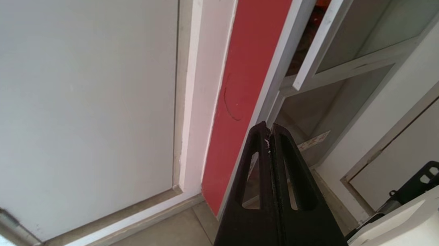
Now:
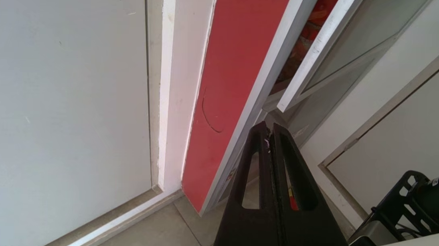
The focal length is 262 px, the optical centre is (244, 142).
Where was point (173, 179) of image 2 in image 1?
[194, 180]
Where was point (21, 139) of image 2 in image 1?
[63, 106]
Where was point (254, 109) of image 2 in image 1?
[269, 92]
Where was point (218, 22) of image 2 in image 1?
[241, 10]
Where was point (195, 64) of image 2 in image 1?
[219, 53]
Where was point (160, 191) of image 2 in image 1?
[180, 192]
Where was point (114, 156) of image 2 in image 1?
[140, 141]
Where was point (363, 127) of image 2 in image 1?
[386, 137]
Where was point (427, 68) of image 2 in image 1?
out of view
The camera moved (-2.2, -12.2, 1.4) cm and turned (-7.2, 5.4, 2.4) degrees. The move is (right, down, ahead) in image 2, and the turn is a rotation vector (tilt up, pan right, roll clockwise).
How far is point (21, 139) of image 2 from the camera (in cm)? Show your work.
Same point in image 1: (63, 106)
Lens distortion: small
Corrected for the turn = (63, 106) rotated by (7.2, -5.4, -2.4) degrees = (16, 77)
Parallax in y = 77 - 139 = -62 px
Pixels from centre = 77 - 142 = -65 px
Depth = (focal length × move down - pixels from centre × move ahead) / parallax = (262 × (-12.2) - (-65) × 1.4) / (-62) = (-3196.4 - (-91)) / (-62) = -3105.4 / (-62) = 50.1 cm
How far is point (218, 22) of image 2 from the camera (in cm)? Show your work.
Same point in image 1: (241, 10)
Lens distortion: small
Corrected for the turn = (241, 10) rotated by (7.2, -5.4, -2.4) degrees = (208, -35)
Parallax in y = -35 - 22 = -57 px
Pixels from centre = -35 - 142 = -177 px
Depth = (focal length × move down - pixels from centre × move ahead) / parallax = (262 × (-12.2) - (-177) × 1.4) / (-57) = (-3196.4 - (-247.8)) / (-57) = -2948.6 / (-57) = 51.7 cm
